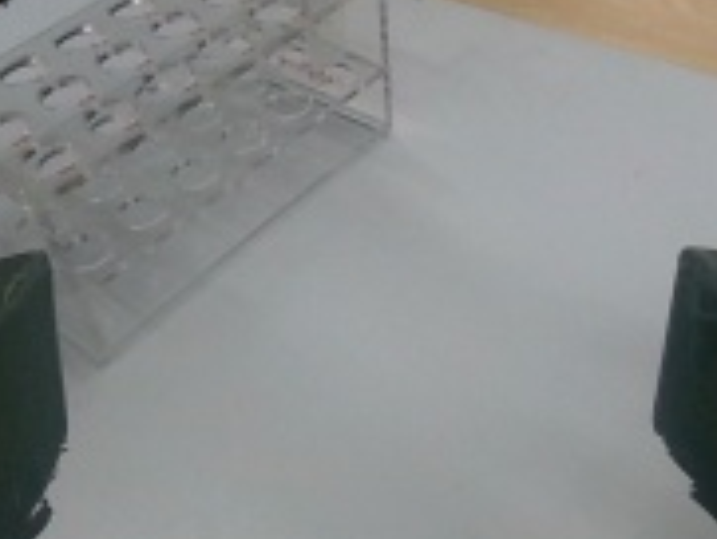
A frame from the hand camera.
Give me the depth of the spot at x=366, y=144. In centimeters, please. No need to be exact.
35 centimeters
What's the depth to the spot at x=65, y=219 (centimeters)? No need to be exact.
25 centimeters
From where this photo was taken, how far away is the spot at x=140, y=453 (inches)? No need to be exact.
10 inches
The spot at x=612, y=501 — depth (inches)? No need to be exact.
9 inches
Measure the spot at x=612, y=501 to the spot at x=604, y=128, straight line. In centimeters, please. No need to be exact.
17 centimeters
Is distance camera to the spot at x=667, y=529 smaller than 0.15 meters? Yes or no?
No
